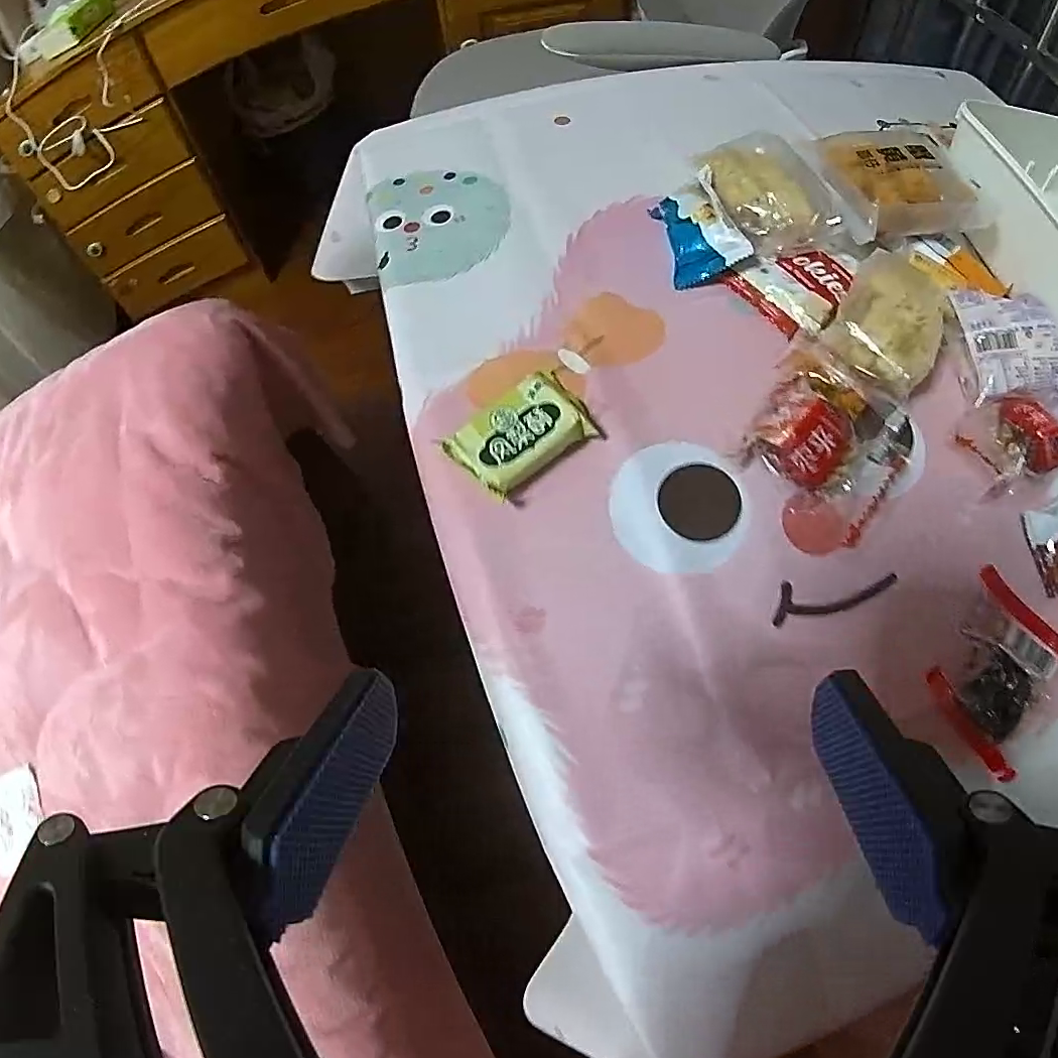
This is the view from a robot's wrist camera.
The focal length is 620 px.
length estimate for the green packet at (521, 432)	6.4 centimeters
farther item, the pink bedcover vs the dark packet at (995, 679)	the pink bedcover
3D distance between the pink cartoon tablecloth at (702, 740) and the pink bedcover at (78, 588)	53.0 centimeters
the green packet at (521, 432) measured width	4.2 centimeters
